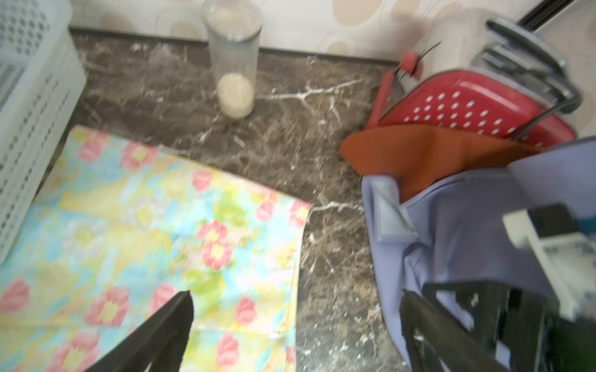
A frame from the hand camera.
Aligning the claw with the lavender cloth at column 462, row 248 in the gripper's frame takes 27cm right and 15cm down.
